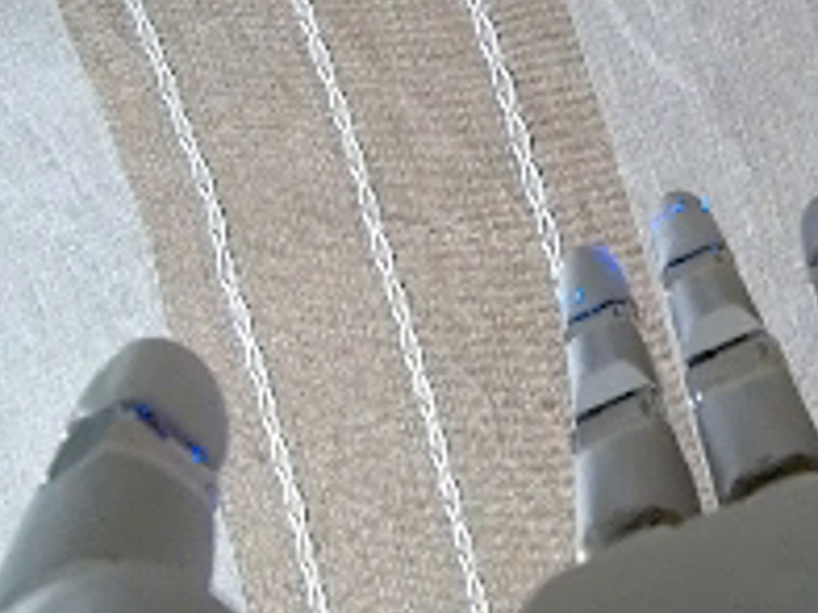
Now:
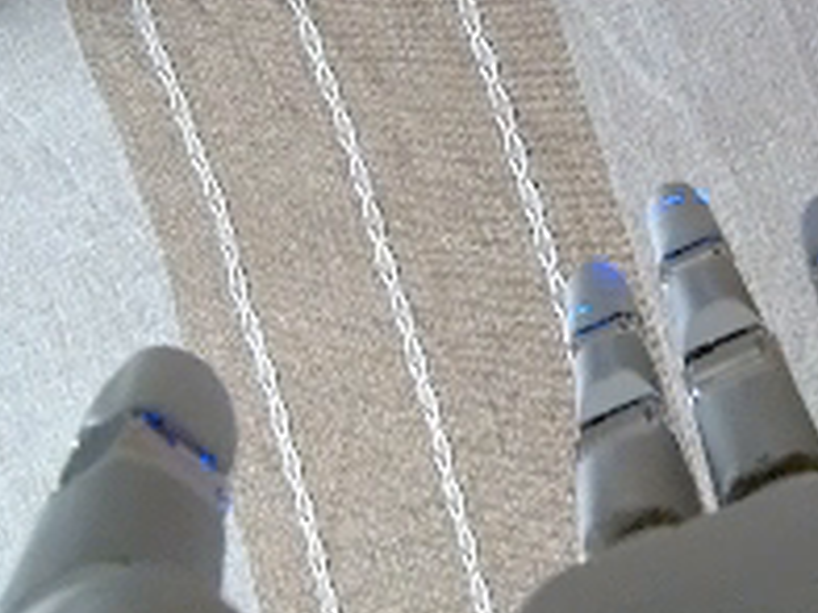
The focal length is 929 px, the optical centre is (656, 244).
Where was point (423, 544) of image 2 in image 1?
[418, 543]
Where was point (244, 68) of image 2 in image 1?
[234, 44]
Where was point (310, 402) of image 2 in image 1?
[302, 394]
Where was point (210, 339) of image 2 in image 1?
[197, 328]
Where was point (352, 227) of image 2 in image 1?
[346, 211]
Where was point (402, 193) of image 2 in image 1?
[399, 176]
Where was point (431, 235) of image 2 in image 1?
[429, 220]
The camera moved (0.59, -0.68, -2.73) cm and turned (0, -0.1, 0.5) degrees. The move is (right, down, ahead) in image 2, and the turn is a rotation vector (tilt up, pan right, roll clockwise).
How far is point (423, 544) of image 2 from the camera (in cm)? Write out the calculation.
In image 1: (418, 543)
Lens distortion: small, but non-square pixels can throw off triangulation
Estimated depth: about 61.9 cm
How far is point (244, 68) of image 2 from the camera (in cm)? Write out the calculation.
In image 1: (234, 44)
Lens distortion: small, but non-square pixels can throw off triangulation
Estimated depth: about 63.2 cm
